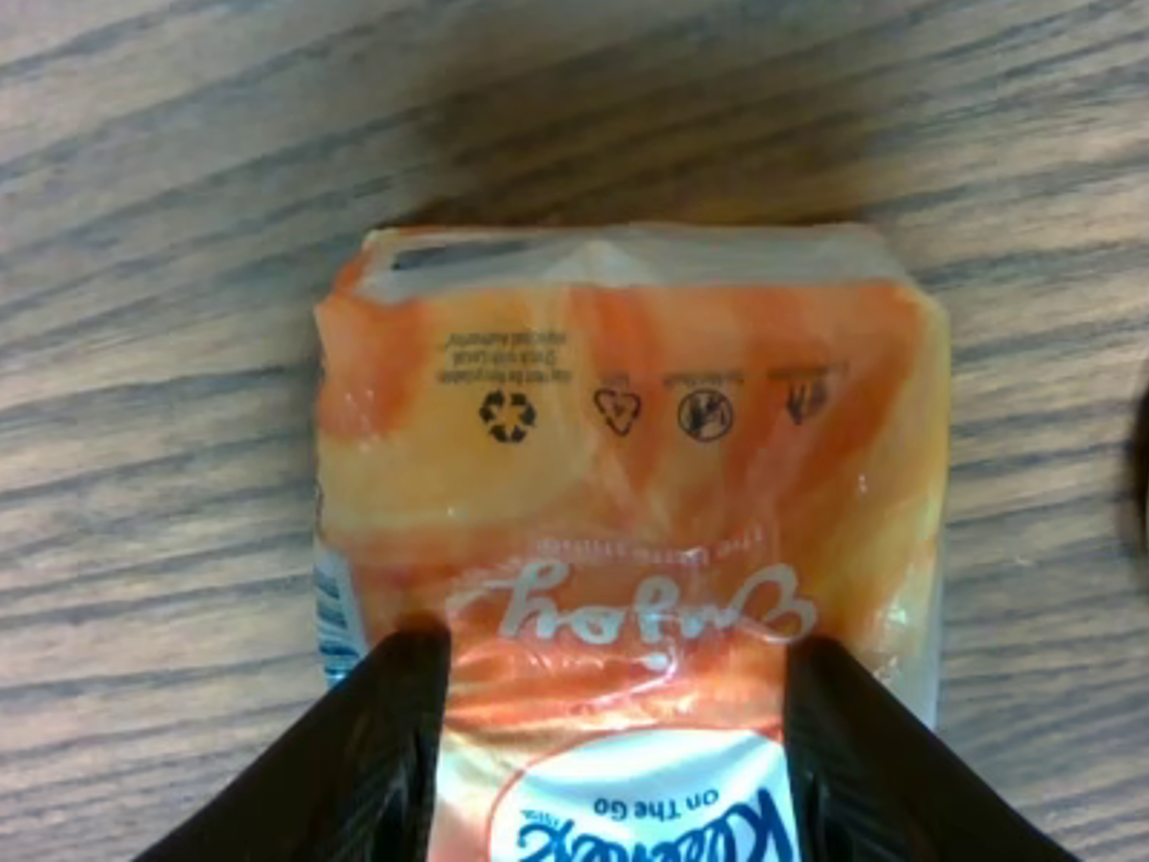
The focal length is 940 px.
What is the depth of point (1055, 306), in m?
0.100
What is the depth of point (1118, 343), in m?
0.101
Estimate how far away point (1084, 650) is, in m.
0.113
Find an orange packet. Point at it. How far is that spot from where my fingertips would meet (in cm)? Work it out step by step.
Where the fingertips would meet: at (619, 683), depth ≈ 9.5 cm
Orange packet: at (633, 403), depth ≈ 8.2 cm
Forward = object depth − fingertip depth = 8.2 − 9.5 = -1.3 cm
Right of the fingertips ≈ 0.1 cm
Down from the fingertips ≈ -2.9 cm
Straight-line distance = √(forward² + right² + down²) = √((-1.3)² + 0.1² + (-2.9)²) = 3.2 cm
